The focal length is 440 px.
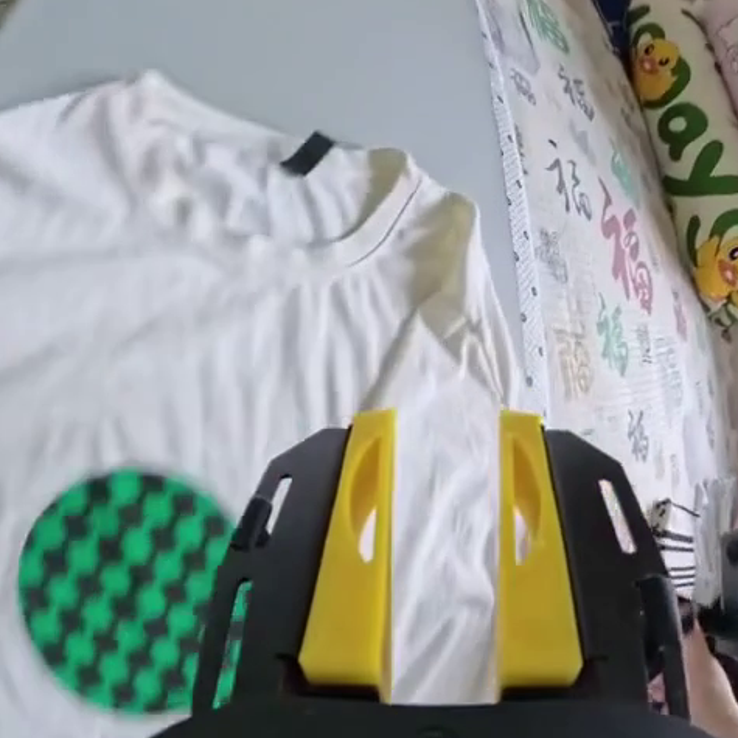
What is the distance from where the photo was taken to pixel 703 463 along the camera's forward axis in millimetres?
724

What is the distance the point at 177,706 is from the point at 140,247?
213 mm

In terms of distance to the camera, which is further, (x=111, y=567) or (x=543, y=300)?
(x=543, y=300)

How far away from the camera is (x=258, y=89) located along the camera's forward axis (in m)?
0.247

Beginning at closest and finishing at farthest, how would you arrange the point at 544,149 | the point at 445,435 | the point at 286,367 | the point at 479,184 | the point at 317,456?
the point at 317,456
the point at 286,367
the point at 445,435
the point at 479,184
the point at 544,149

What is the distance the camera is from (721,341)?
1049mm

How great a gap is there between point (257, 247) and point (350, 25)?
237 mm

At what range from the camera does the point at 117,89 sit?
19.2cm

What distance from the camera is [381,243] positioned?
0.911ft

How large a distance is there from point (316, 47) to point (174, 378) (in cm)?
26.1

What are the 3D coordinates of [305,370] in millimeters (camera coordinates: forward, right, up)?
(236, -34, -1)

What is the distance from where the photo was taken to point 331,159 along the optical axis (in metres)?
0.268

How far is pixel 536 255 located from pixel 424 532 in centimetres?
30.7

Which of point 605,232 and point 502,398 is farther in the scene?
point 605,232

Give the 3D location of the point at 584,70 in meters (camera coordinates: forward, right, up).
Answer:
(0.666, 0.387, 0.593)

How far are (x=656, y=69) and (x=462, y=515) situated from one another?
120.8cm

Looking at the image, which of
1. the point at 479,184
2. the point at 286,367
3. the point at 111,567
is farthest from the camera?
the point at 479,184

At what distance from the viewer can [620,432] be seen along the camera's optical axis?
0.467 metres

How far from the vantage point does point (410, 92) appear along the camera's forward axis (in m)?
0.333

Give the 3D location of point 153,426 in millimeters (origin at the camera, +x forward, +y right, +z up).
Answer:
(186, -98, -24)

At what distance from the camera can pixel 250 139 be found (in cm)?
23.7

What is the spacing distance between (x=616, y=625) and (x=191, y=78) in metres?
0.310

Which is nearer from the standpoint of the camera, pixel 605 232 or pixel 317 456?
pixel 317 456
